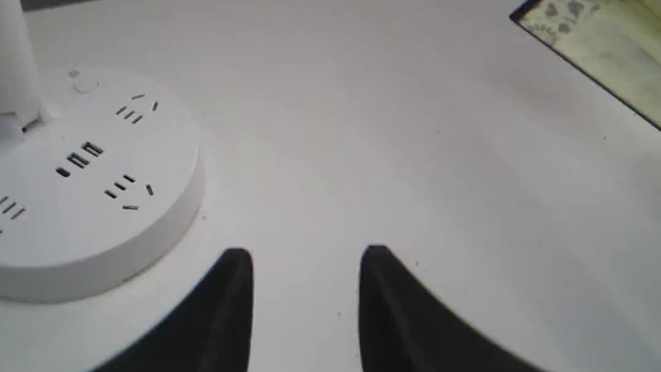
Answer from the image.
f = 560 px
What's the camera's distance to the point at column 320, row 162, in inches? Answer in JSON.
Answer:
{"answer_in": 13.7}
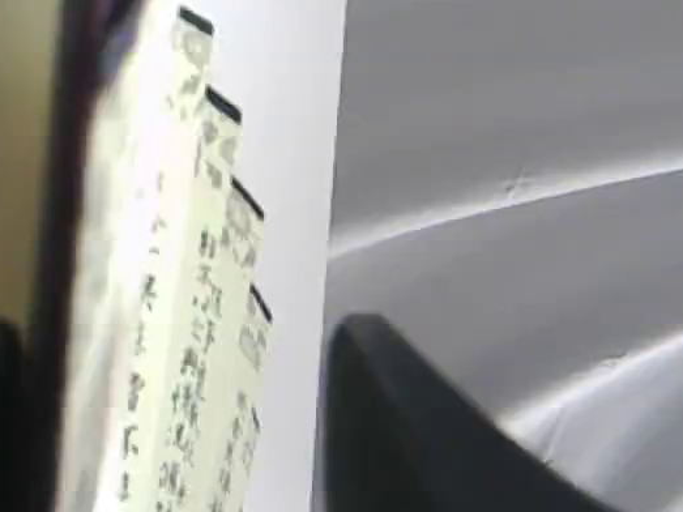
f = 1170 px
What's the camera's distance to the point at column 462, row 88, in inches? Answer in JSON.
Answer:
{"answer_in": 53.1}
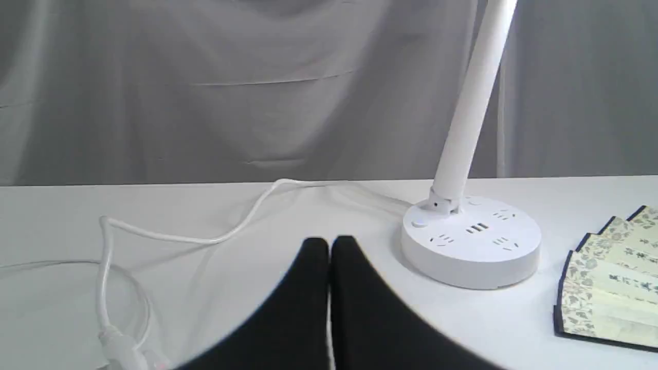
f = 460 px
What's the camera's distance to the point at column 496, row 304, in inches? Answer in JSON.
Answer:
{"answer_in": 17.0}
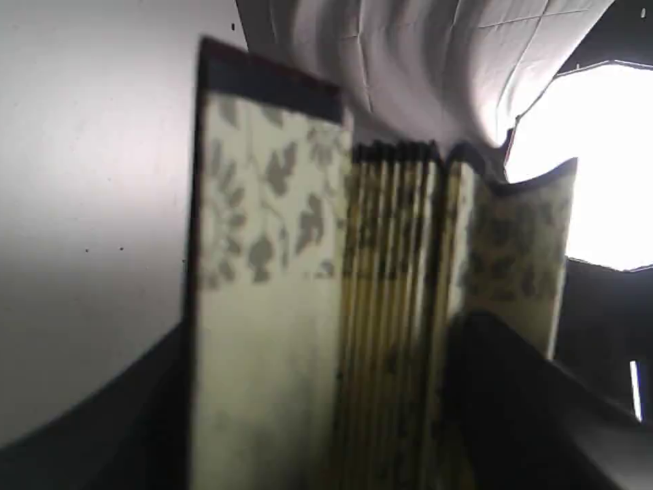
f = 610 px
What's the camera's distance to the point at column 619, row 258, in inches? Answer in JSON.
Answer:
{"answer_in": 112.8}
